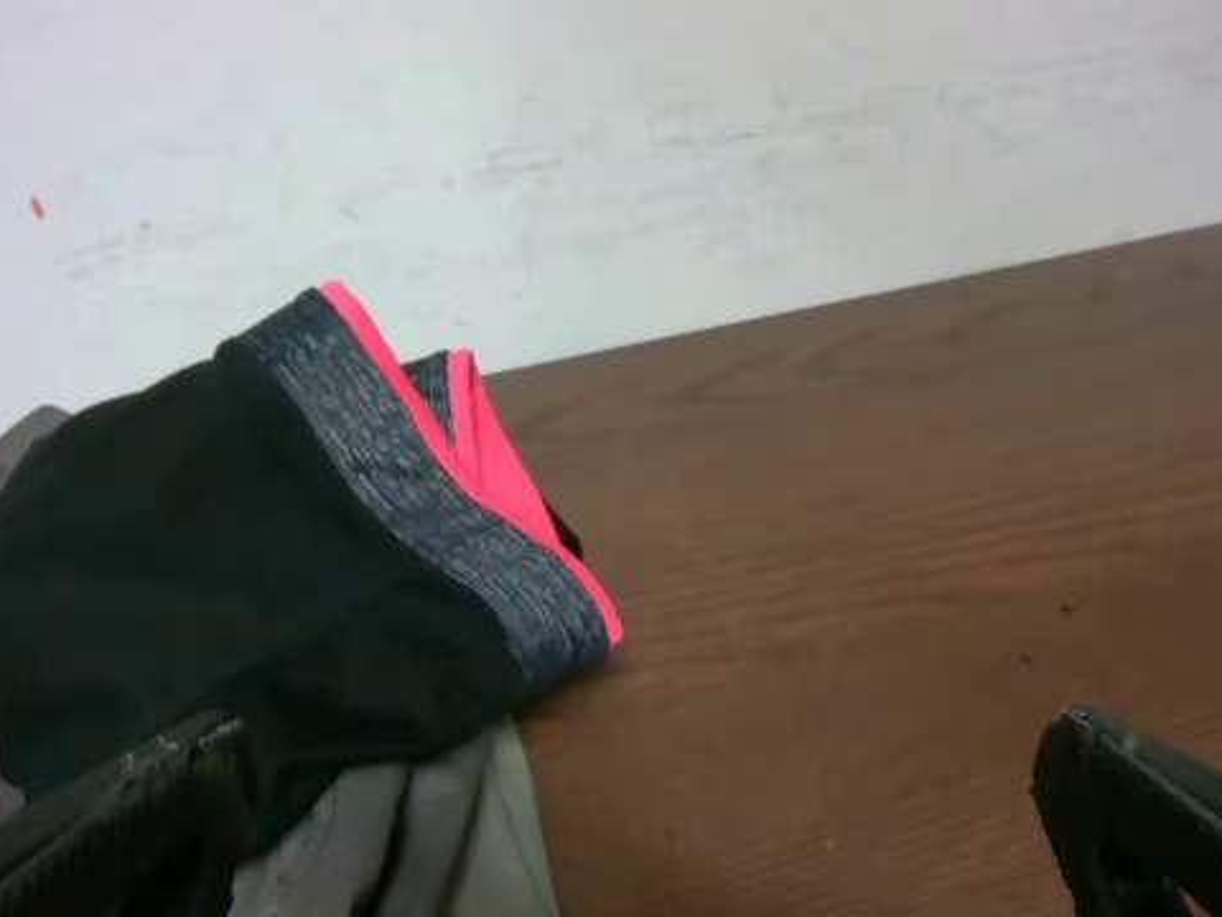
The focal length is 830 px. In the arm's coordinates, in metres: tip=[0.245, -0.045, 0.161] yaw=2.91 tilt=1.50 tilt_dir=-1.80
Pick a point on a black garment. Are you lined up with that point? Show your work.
Black garment: pixel (189, 587)
Going straight down, the gripper lands: below the image
Gap right in the image ~ -0.143 m
Gap up in the image ~ 0.127 m
Image right, in the arm's axes = (cos(yaw), sin(yaw)) = (cos(2.91), sin(2.91)) = (-0.973, 0.230)
Image up, in the arm's axes = (-sin(yaw), cos(yaw)) = (-0.230, -0.973)
Move = gap right * image right + gap up * image up = -0.143 * (-0.973, 0.230) + 0.127 * (-0.230, -0.973) = (0.110, -0.156) m
Target = tip + move = (0.245, -0.045) + (0.110, -0.156) = (0.355, -0.201) m
Length of the move = sqrt(0.110**2 + (-0.156)**2) = 0.191 m
Lined up (within 0.02 m)? 0.191 >= 0.02, so no
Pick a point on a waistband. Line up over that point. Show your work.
Waistband: pixel (441, 497)
Going straight down, the gripper lands: below the image
Gap right in the image ~ -0.082 m
Gap up in the image ~ 0.187 m
Image right, in the arm's axes = (cos(yaw), sin(yaw)) = (cos(2.91), sin(2.91)) = (-0.973, 0.230)
Image up, in the arm's axes = (-sin(yaw), cos(yaw)) = (-0.230, -0.973)
Move = gap right * image right + gap up * image up = -0.082 * (-0.973, 0.230) + 0.187 * (-0.230, -0.973) = (0.037, -0.201) m
Target = tip + move = (0.245, -0.045) + (0.037, -0.201) = (0.282, -0.246) m
Length of the move = sqrt(0.037**2 + (-0.201)**2) = 0.204 m
Lined up before the move (within 0.02 m)? 0.204 >= 0.02, so no
